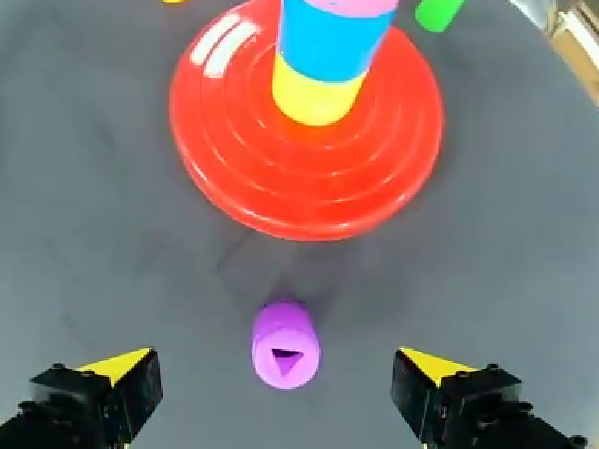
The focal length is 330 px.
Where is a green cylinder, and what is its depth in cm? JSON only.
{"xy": [441, 0], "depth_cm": 16.6}
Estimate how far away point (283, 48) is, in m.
0.127
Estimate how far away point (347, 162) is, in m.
0.170
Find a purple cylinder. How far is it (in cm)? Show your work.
Pixel: (284, 345)
Edge pixels: (252, 346), (318, 346)
Apparent size = 318 - 252 = 66 px
Real size: about 2.9 cm
Distance = focal length * real size / apparent size = 330 * 2.9 / 66 = 14.5 cm
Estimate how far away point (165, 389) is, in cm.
18.9
